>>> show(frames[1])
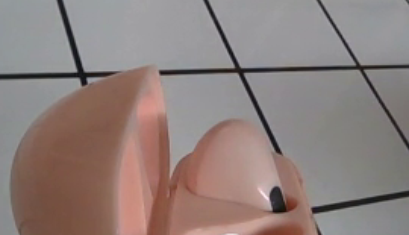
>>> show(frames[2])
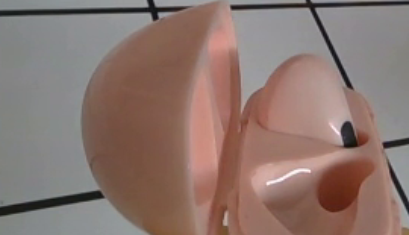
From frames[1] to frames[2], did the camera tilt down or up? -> down
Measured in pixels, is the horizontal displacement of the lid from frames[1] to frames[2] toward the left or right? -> right
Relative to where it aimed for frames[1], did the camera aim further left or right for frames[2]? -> left
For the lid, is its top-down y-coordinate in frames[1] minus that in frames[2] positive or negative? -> positive
